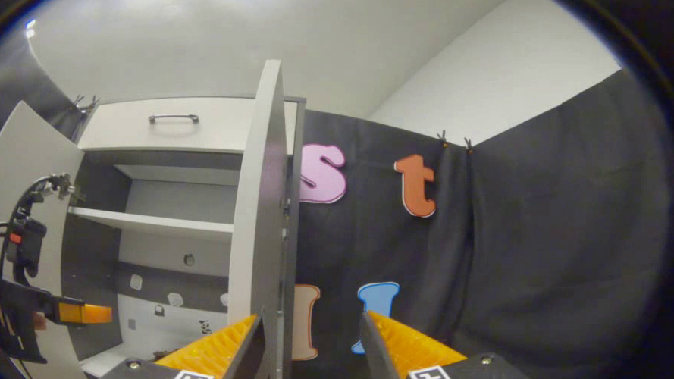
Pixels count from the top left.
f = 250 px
Input: For this image, determine the depth of the point at <400, 258>. Use millimeters. Number only.
Output: 753
Input: Depth-wise, which is further back, the point at <209, 72> or the point at <225, 323>?
Output: point at <209, 72>
Input: Order the point at <324, 63> and the point at <230, 48> by distance to the camera: which is closest?
Output: point at <230, 48>
Input: Is the point at <440, 280> farther from the camera than the point at <108, 270>? Return a boolean.
Output: true
Input: Quick check: how far is the point at <440, 280> from the point at <209, 72>, in millimeters? Number only.
Output: 1969
Input: Please estimate how far the point at <108, 270> lies from the point at <324, 63>. Use millimeters. Number only.
Output: 1810
